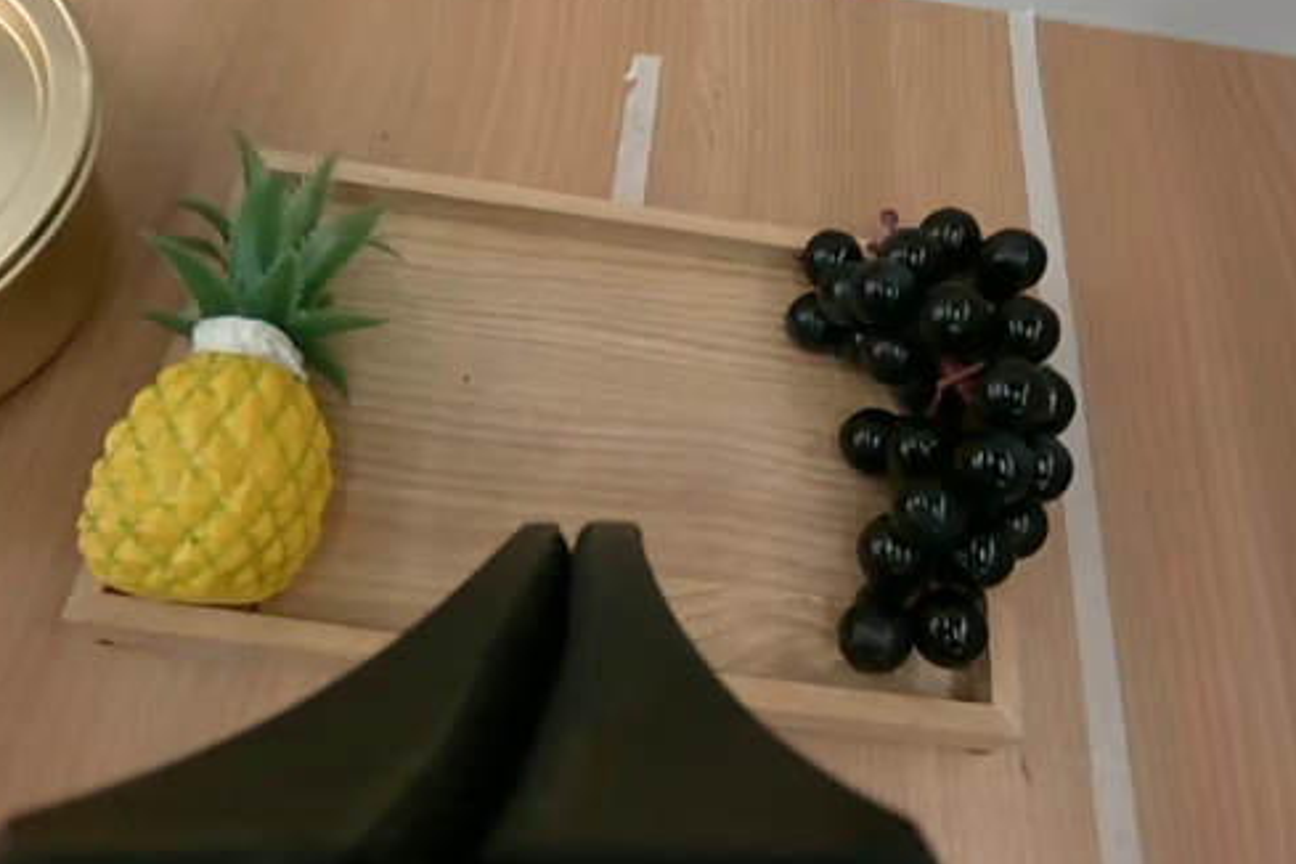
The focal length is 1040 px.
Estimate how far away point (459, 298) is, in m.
0.350
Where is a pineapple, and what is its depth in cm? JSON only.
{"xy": [213, 478], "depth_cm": 25.2}
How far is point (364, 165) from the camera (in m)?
0.355
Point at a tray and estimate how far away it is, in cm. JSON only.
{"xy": [584, 359], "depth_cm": 34.4}
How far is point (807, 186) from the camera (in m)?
0.401
